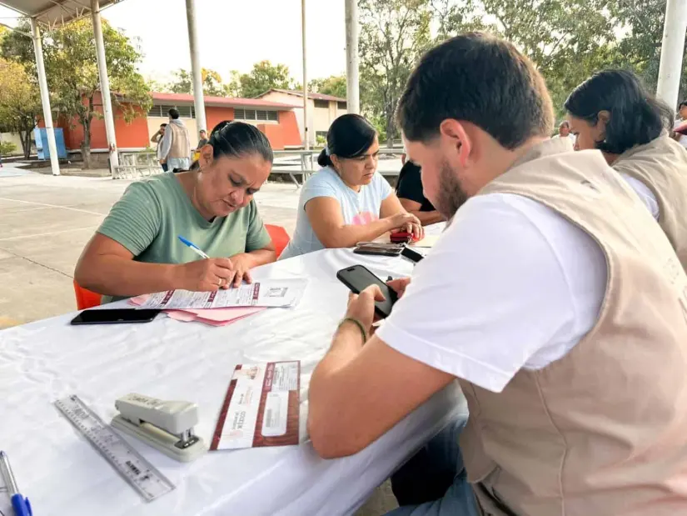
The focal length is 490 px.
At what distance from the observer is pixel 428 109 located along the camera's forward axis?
778mm

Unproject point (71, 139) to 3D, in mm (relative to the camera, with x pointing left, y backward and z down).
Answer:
(11502, -20516, -4995)

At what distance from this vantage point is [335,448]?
2.27 feet

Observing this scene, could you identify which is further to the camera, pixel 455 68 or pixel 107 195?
pixel 107 195

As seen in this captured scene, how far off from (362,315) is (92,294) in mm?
1183

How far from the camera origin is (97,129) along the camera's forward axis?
19.2 metres

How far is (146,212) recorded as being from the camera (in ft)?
5.10

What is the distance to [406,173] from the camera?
3025mm

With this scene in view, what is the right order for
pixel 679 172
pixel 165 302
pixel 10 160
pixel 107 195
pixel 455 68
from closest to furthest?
pixel 455 68 < pixel 165 302 < pixel 679 172 < pixel 107 195 < pixel 10 160

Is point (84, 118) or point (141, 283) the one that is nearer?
point (141, 283)

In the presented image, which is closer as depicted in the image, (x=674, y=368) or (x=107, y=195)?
(x=674, y=368)

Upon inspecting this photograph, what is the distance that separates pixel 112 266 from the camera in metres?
1.42

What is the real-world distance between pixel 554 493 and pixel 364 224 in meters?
1.63

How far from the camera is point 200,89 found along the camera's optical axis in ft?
29.6

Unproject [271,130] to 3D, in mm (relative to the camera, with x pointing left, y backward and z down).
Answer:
(3481, -23609, -6193)

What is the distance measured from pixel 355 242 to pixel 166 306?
0.95 meters

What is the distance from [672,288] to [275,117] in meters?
25.2

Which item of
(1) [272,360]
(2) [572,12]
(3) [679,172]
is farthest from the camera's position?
(2) [572,12]

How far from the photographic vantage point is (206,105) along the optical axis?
20672 mm

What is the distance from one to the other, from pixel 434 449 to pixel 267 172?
1.07m

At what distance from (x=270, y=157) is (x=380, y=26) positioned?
11.2 m

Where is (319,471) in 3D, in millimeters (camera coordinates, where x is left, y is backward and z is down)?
(36, -715, 314)

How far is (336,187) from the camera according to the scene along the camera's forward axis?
7.39ft
